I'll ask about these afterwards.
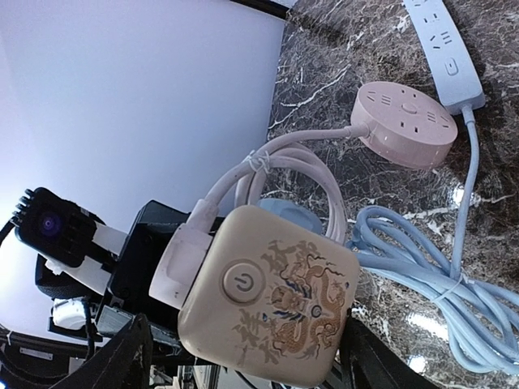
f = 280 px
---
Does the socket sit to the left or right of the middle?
right
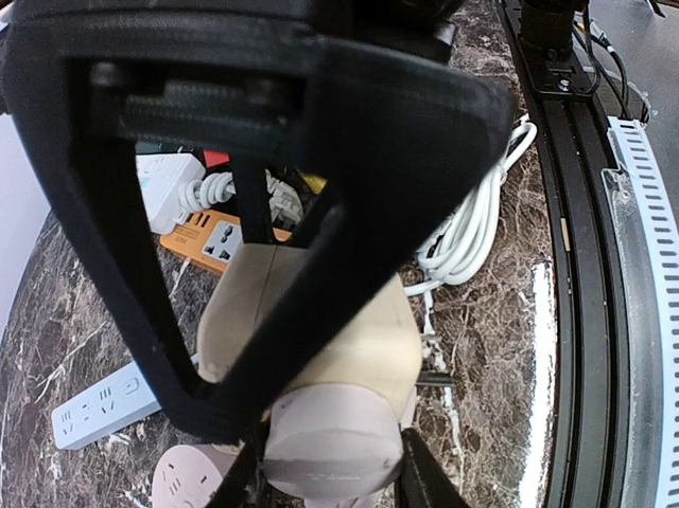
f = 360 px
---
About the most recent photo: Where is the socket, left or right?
left
